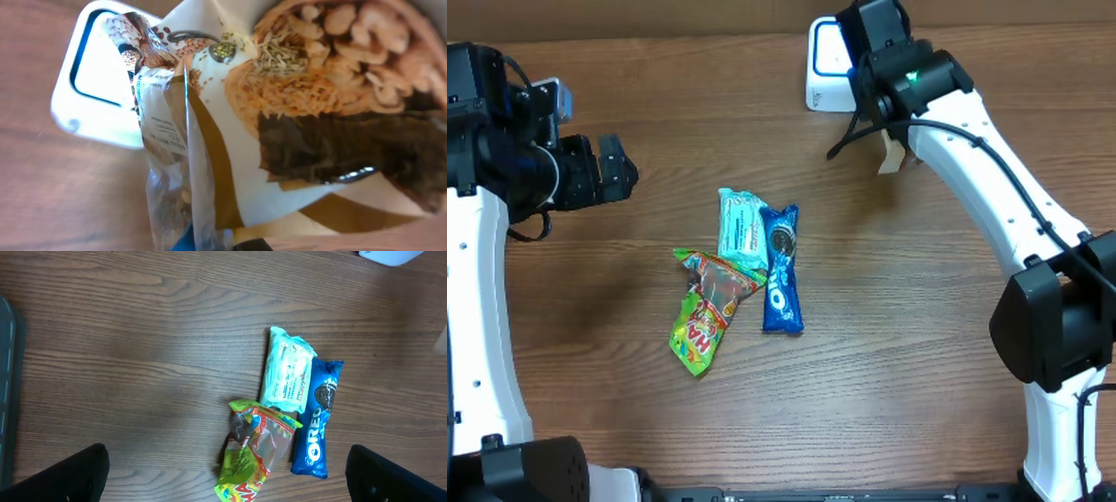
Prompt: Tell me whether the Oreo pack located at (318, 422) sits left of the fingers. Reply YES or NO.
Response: NO

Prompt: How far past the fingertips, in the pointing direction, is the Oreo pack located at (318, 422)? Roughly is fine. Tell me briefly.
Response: Still 8 in.

